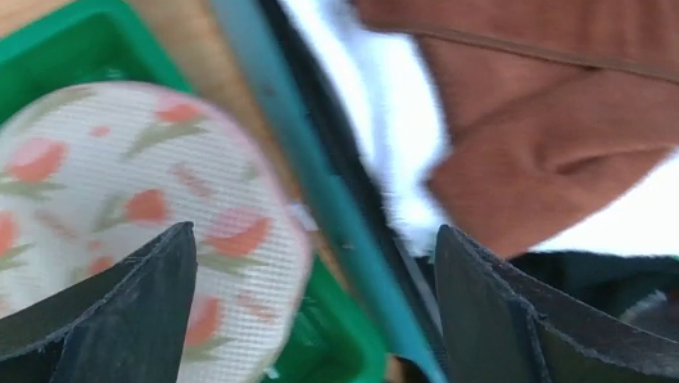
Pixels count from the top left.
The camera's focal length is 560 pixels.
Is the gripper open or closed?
It's open

find the forward offset of the floral cloth seen at column 87, row 193 from the fingertips along the tool axis
(Unit: cm) Reply in plain English.
4.4 cm more.

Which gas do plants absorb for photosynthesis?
Carbon dioxide

Tell me the sideways distance I'd have to cover to line up with the floral cloth seen at column 87, row 193. (Unit: cm) Reply in plain English.
Should be 8.6 cm to the left.

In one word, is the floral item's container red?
Green

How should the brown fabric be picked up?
Pinch a fold and lift gently

